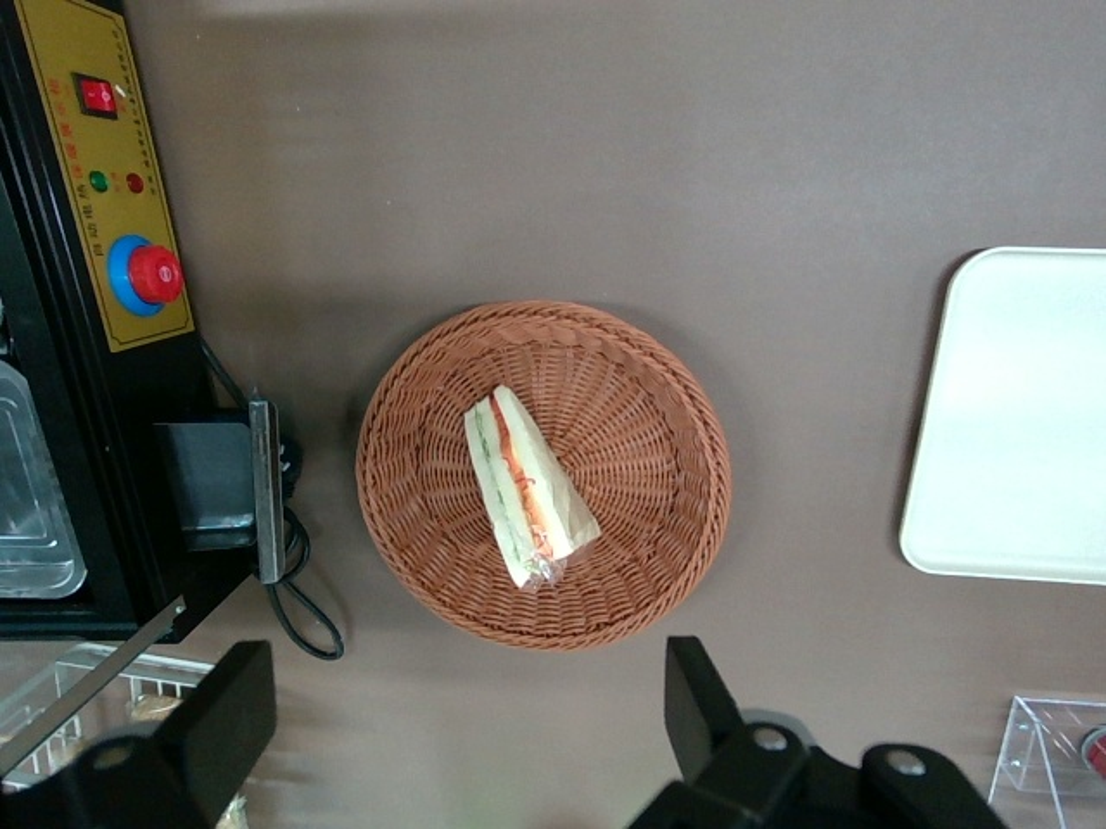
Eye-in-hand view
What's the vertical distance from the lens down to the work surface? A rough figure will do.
0.53 meters
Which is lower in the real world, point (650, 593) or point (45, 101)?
Point (650, 593)
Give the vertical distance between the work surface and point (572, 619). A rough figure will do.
0.04 meters
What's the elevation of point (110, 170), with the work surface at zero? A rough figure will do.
0.07 meters
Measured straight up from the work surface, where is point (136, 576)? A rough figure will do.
0.13 meters
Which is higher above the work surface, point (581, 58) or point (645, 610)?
Point (645, 610)
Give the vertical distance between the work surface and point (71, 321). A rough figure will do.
0.13 meters
